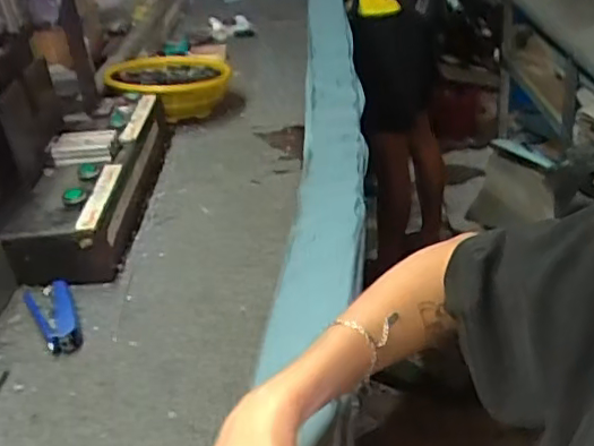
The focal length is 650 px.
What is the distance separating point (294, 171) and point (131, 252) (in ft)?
0.955

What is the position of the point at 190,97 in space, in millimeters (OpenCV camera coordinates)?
(-195, -231, 1219)

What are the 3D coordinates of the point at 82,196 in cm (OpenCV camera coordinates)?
(-27.4, -3.4, 85.9)

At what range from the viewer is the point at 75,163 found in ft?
3.102

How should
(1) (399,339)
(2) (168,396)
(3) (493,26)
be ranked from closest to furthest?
(1) (399,339), (2) (168,396), (3) (493,26)

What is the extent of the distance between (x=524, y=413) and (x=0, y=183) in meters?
0.796

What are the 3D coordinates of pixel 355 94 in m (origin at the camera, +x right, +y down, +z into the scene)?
(0.108, -0.235, 1.188)

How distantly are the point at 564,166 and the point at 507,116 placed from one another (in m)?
0.539

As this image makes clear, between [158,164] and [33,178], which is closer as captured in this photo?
[33,178]

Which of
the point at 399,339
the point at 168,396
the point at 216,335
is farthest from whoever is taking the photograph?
the point at 216,335

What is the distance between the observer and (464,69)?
2520 millimetres

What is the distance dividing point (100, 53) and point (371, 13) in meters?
0.632

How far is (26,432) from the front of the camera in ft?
2.083

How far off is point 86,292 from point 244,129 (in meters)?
0.473

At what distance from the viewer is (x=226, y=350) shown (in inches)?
28.11

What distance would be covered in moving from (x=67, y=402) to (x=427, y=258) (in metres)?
0.415

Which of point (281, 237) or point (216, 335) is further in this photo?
point (281, 237)

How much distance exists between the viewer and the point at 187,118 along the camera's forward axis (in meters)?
1.228

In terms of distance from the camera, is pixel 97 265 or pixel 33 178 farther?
pixel 33 178

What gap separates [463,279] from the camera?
0.424 m

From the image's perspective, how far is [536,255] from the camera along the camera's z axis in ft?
1.171

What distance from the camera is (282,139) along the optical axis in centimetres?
113.1

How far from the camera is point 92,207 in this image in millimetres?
842
